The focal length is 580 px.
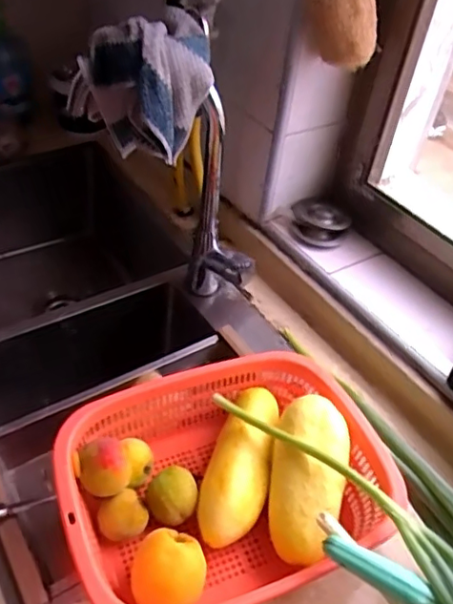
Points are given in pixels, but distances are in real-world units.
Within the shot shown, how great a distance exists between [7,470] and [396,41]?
74.2 centimetres

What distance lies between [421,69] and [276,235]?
1.133 feet

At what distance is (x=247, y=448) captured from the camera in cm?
60.3

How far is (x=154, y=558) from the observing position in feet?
1.702

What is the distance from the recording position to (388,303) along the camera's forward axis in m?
0.812

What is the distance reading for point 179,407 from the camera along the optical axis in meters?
0.656

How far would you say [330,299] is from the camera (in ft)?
2.766

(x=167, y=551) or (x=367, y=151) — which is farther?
(x=367, y=151)

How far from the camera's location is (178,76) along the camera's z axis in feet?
2.074

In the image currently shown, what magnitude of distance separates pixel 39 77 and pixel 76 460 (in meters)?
0.865

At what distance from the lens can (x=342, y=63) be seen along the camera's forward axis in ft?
2.387

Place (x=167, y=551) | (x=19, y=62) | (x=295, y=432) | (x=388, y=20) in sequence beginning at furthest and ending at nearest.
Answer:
(x=19, y=62)
(x=388, y=20)
(x=295, y=432)
(x=167, y=551)

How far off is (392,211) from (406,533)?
0.514 meters

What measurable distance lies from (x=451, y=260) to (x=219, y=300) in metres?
0.340

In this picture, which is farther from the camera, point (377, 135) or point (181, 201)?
point (181, 201)

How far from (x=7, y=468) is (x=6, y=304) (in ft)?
1.578

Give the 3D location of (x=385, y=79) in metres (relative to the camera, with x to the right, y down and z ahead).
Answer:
(0.221, -0.310, 0.801)

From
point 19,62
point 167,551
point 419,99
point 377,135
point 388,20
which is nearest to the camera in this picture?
point 167,551

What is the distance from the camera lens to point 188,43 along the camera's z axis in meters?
0.653

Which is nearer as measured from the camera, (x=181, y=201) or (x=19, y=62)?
(x=181, y=201)

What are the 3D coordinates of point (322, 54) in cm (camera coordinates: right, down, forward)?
(12.1, -31.3, 71.8)

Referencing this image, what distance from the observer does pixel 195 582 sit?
1.692 ft

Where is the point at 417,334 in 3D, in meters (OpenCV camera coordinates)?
(0.245, 0.040, 0.769)
